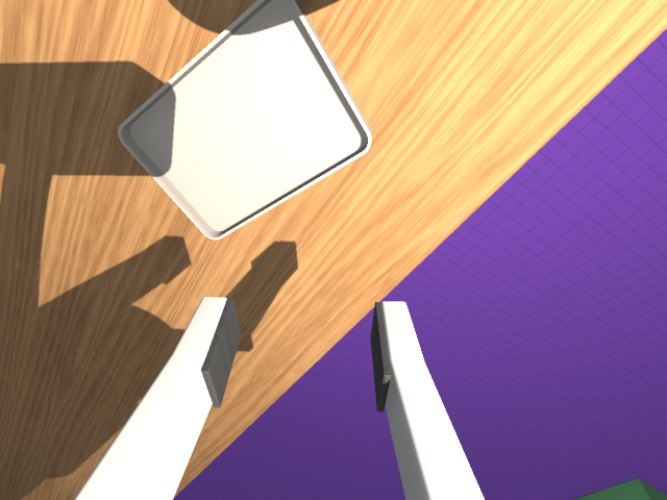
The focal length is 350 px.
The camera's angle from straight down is 33°.
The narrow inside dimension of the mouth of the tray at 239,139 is 0.092m.
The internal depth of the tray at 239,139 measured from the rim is 0.009m.
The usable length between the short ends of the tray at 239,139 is 0.138m.
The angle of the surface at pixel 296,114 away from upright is 90°.
